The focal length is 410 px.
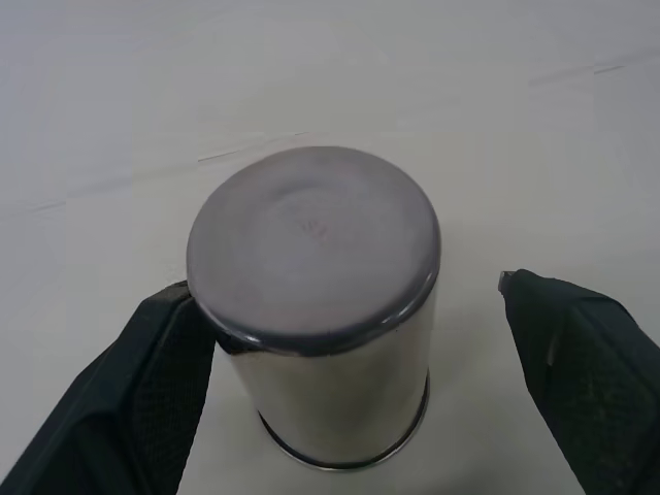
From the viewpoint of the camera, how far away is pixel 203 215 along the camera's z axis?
8.5cm

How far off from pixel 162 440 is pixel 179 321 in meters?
0.019

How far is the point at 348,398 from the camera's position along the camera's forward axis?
0.271ft

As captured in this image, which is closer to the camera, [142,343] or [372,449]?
[142,343]

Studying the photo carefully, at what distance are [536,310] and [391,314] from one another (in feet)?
0.108

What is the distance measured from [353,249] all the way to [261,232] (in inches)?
0.72

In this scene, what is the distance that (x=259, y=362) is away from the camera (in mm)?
72

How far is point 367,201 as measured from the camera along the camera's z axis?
3.19 inches

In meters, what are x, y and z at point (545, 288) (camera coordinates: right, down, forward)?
(0.042, 0.008, 0.080)

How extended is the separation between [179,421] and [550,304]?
0.069m

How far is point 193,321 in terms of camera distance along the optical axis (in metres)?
0.076

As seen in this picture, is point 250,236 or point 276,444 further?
point 276,444

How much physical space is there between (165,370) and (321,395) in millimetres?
30

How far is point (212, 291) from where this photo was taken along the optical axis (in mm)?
72

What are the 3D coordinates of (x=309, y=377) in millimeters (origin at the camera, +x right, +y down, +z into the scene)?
(-4, 23, 73)

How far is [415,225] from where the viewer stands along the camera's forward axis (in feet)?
0.251

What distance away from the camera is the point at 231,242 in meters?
0.078

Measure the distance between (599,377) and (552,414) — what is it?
18 millimetres

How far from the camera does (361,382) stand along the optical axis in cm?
7.9

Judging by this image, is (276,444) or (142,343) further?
(276,444)

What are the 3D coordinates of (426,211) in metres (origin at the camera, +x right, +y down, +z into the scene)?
(0.018, -0.007, 0.079)
